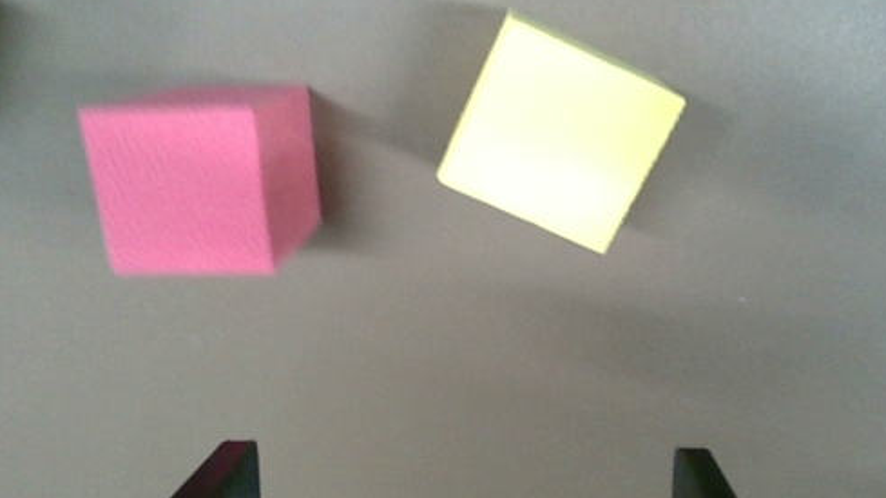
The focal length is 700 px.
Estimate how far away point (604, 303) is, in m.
0.318
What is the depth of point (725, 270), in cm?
31.3
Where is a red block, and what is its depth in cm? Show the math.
Pixel: (198, 176)
Edges: (95, 194), (317, 172)
Span in pixels = √((317 - 95)² + (194 - 172)²) = 223 px
Real span ≈ 8.2 cm
Distance from the camera = focal length · real span / span in pixels = 700 · 8.2 / 223 = 25.7 cm
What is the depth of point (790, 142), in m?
0.293
